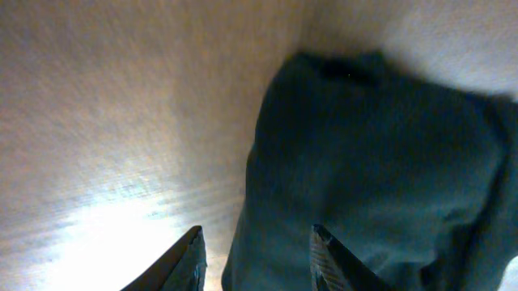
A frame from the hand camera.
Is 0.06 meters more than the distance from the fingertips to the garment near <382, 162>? no
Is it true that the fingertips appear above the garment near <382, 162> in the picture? no
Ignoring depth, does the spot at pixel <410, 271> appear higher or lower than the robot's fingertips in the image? lower
